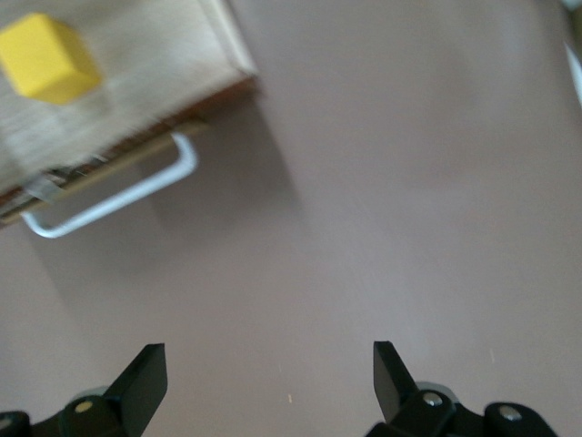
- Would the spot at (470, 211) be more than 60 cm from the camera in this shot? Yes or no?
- No
